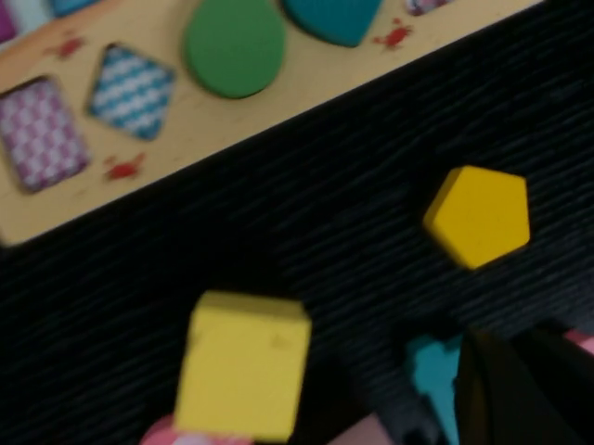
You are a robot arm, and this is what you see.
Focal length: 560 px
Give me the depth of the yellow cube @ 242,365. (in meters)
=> It's about 0.187 m away.
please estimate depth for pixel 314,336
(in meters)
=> 0.224 m or so.
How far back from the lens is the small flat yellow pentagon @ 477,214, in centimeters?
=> Maybe 20.2 cm.
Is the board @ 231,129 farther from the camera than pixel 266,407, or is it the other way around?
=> That would be the board @ 231,129.
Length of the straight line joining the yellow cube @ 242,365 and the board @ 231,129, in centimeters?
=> Roughly 9.3 cm in a straight line.
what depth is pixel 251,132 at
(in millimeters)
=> It's 225 mm away.
